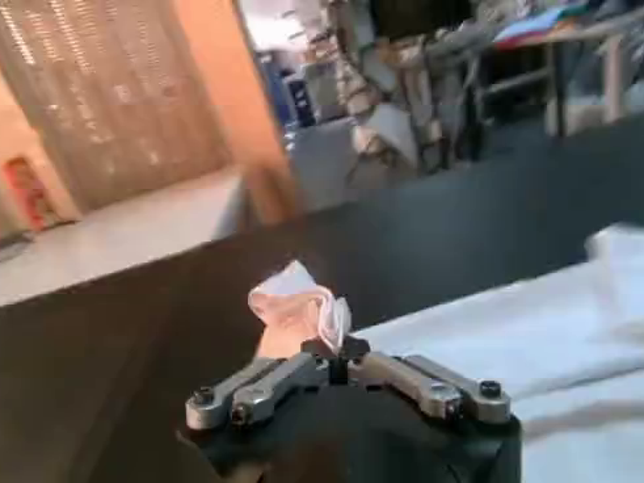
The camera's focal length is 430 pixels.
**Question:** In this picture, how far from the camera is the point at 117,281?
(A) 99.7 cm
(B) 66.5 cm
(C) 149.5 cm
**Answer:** (B) 66.5 cm

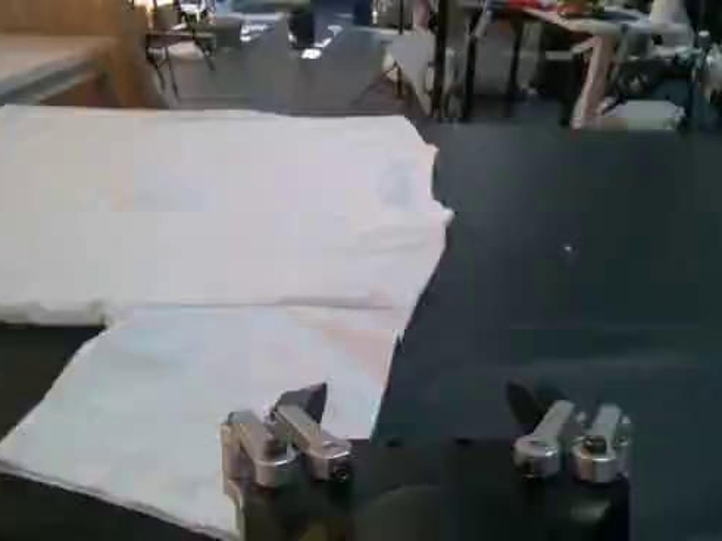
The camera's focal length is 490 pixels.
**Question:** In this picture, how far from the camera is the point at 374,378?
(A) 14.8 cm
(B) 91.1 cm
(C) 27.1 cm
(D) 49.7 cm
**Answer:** (C) 27.1 cm

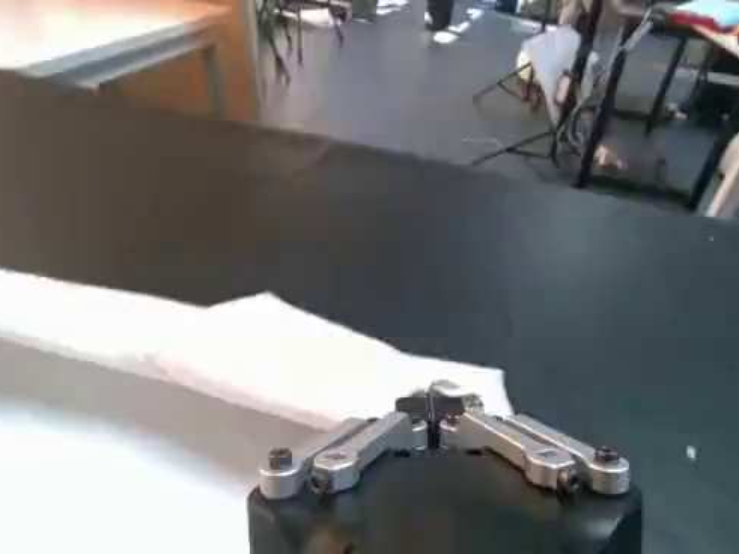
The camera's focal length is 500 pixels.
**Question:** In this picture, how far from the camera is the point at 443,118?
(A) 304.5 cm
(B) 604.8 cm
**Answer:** (A) 304.5 cm

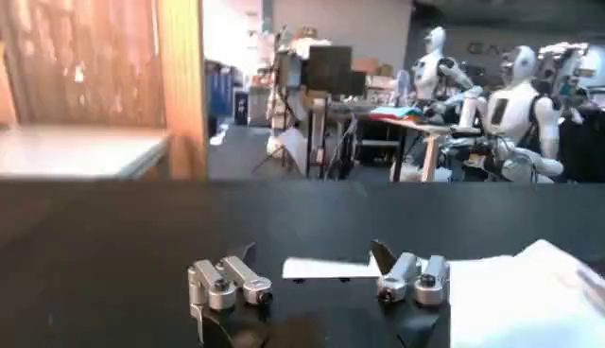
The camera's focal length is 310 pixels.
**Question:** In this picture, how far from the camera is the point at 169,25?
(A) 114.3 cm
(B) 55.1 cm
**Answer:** (A) 114.3 cm

